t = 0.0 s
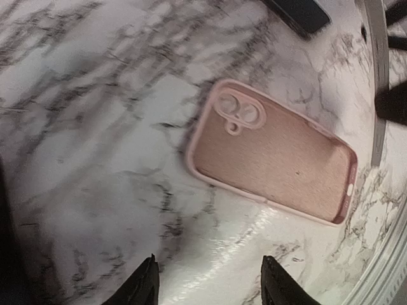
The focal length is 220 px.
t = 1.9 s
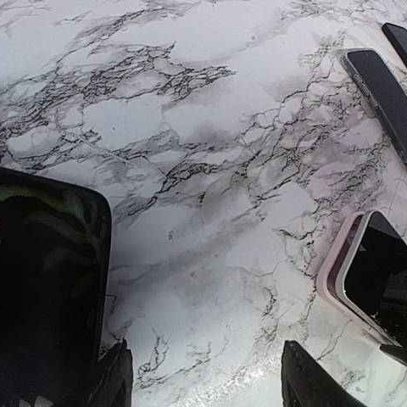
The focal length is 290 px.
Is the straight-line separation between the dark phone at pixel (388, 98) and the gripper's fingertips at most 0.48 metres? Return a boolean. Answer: true
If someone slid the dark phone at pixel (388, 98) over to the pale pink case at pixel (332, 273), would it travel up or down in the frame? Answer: down
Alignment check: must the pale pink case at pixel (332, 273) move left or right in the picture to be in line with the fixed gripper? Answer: left
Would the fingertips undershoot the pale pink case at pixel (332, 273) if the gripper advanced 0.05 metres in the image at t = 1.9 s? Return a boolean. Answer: true
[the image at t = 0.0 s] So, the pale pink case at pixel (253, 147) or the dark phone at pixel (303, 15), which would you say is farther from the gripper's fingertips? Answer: the dark phone
